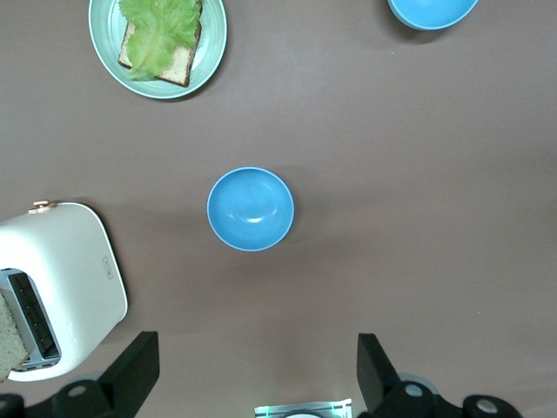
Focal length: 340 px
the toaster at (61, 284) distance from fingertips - 40 centimetres
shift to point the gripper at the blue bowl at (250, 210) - left 4 centimetres, up 3 centimetres
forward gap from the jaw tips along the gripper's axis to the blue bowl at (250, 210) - 41 centimetres
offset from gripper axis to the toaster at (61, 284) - left 29 centimetres, down 6 centimetres
